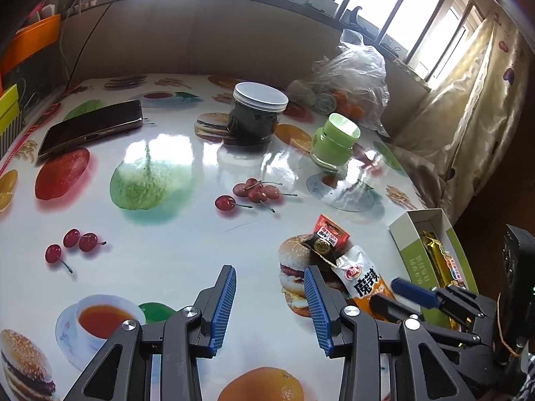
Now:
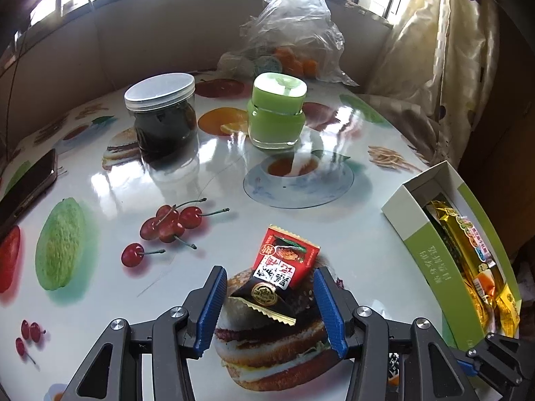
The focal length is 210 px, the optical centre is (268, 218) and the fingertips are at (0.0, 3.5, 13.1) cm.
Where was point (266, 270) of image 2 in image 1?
[323, 233]
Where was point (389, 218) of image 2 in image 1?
[392, 234]
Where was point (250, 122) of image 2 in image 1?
[316, 143]
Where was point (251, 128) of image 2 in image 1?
[315, 148]
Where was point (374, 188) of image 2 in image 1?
[385, 213]
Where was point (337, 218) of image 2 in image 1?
[361, 223]
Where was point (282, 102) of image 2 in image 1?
[342, 137]
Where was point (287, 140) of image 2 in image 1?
[336, 164]
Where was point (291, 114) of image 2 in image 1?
[345, 147]
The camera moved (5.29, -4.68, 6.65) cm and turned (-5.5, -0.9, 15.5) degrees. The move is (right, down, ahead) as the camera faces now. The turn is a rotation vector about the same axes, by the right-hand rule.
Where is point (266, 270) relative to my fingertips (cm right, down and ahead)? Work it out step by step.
In image 1: (323, 233)
Lens distortion: small
Corrected for the turn = (323, 233) rotated by (5.5, 0.9, -15.5) degrees = (326, 197)
Parallax in y = 197 - 270 = -73 px
Pixels from centre = 197 - 218 = -21 px
Depth = (focal length · move down - pixels from centre · move ahead) / parallax = (210 · (-4.68) - (-21) · 6.65) / (-73) = (-982.8 - (-139.65)) / (-73) = -843.15 / (-73) = 11.5 cm
Right of the camera = (x - centre x) · depth / focal length = (266 - 268) · 11.5 / 210 = -0.1 cm
Down from the camera = (y - centre y) · depth / focal length = (270 - 218) · 11.5 / 210 = 2.8 cm
Offset = (right, down, depth) - fingertips = (-0.1, 2.8, 11.5) - (0.0, 3.5, 13.1) = (-0.1, -0.7, -1.6) cm
Between the fingers? yes
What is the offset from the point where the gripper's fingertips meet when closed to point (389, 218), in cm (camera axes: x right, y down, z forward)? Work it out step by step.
In image 1: (392, 234)
Lens distortion: too large to triangulate
Depth by eye ≈ 16.9 cm
Right of the camera ≈ 11.1 cm
Down from the camera ≈ 0.0 cm
Offset = (right, down, depth) - fingertips = (11.1, 0.0, 16.9) - (0.0, 3.5, 13.1) = (11.1, -3.5, 3.8) cm
Between the fingers? no
